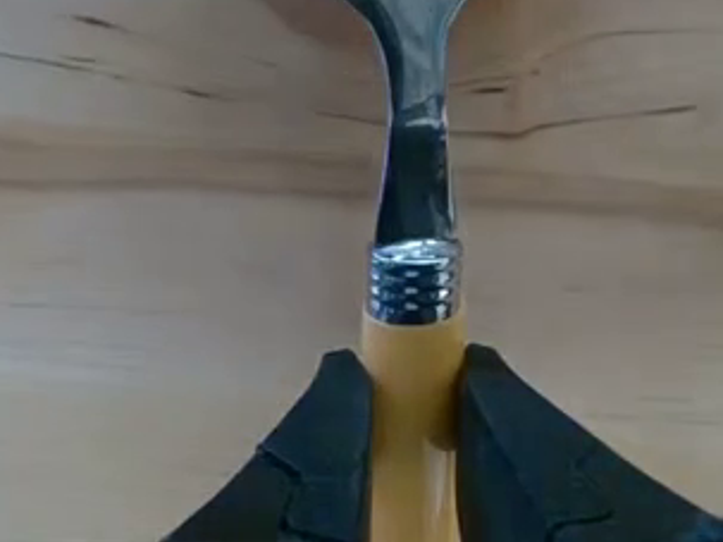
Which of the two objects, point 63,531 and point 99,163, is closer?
point 99,163

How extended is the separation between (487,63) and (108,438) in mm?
91

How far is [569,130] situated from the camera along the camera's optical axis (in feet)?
0.361

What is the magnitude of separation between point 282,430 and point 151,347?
5.7cm

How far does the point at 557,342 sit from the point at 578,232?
1.9 cm

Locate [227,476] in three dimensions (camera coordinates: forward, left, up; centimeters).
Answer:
(14.0, 2.4, -3.7)

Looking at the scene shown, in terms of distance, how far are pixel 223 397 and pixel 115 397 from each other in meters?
0.019

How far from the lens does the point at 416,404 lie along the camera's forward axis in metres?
0.097

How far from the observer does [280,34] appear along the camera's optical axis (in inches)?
4.16

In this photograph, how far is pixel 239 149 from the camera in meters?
0.113

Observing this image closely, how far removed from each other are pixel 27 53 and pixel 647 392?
109 mm

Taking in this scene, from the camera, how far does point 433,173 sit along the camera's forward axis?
9.1 centimetres

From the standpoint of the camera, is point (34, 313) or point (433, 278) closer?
point (433, 278)

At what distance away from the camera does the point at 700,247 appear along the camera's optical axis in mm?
117

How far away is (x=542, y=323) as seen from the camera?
0.124 meters

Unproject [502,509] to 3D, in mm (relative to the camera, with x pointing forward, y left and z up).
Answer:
(76, -14, -23)

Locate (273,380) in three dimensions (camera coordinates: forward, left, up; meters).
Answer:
(0.131, 0.015, -0.018)

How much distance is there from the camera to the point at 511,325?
0.124m

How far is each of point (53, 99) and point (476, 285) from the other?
0.227 feet

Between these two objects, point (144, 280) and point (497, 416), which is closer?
point (497, 416)

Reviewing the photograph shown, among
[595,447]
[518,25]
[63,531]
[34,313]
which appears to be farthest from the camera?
[63,531]

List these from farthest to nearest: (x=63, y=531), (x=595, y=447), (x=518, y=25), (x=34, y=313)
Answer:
(x=63, y=531), (x=34, y=313), (x=518, y=25), (x=595, y=447)

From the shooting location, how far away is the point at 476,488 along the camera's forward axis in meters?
0.084
